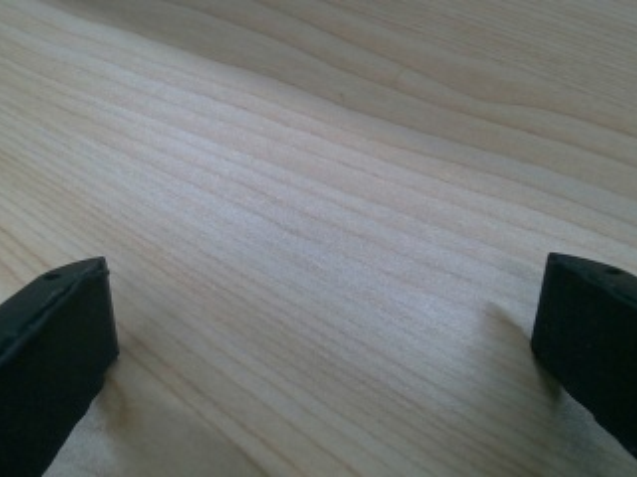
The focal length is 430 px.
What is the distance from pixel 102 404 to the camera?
0.303 ft

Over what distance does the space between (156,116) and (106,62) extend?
0.099 feet

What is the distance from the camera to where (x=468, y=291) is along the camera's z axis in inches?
4.34

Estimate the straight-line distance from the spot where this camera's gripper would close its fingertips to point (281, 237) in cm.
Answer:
1.2

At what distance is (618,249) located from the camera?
0.12m

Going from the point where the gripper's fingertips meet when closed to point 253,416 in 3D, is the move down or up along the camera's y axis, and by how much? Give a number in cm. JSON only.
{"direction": "down", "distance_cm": 3.3}

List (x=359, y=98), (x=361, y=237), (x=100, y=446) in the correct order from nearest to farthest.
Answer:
(x=100, y=446) < (x=361, y=237) < (x=359, y=98)

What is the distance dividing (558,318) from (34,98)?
0.501ft

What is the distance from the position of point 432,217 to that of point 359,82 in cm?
5.2

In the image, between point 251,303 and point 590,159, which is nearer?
point 251,303

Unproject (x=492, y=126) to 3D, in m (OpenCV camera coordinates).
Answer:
(0.052, -0.034, 0.134)

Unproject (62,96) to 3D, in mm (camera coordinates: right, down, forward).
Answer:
(-80, -45, 129)

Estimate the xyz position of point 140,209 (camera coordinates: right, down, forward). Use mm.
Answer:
(-48, -8, 114)

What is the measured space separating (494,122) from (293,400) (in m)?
0.10

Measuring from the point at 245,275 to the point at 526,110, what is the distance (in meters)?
0.10

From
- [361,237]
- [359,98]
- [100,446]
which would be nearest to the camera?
[100,446]

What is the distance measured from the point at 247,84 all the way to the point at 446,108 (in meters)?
0.06

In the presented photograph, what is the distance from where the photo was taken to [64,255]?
107mm

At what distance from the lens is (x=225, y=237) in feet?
0.37

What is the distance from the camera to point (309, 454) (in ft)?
0.30

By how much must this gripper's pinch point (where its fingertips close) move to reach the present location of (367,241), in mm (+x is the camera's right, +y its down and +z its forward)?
(12, -6, 2)

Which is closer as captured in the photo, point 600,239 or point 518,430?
point 518,430

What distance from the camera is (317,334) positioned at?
0.10 metres

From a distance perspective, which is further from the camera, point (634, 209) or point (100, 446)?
point (634, 209)

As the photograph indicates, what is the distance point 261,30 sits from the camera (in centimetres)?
14.7

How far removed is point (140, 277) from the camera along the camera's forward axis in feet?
0.35

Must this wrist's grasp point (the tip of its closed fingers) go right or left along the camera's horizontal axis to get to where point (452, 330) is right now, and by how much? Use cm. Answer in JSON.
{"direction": "right", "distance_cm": 3.2}
